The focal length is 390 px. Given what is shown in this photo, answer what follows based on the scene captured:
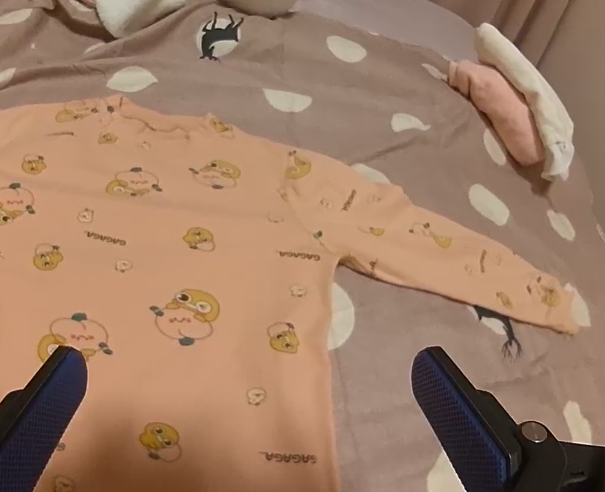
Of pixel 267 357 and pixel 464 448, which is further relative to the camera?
pixel 267 357

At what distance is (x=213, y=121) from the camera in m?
0.381

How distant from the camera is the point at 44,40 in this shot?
1.349ft

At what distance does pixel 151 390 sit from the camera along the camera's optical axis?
202 mm

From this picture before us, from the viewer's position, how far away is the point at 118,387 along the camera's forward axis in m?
0.195

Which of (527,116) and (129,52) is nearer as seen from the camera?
(129,52)

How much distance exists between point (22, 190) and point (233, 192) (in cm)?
18.4

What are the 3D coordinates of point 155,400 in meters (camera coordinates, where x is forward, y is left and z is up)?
(0.200, 0.083, -0.091)

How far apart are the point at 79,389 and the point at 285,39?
546mm

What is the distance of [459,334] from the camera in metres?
0.314

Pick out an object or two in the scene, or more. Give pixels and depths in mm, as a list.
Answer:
- small pink long-sleeved shirt (129, 259): 253 mm

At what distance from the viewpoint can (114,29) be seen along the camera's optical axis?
433 millimetres

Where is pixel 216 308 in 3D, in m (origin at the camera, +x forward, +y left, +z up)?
(0.254, 0.058, -0.043)

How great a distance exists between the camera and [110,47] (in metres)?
0.410

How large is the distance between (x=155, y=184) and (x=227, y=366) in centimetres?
17.0

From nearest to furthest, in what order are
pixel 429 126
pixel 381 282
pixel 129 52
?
pixel 381 282 → pixel 129 52 → pixel 429 126

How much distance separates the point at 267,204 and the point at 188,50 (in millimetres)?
310

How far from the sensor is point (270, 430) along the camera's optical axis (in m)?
0.213
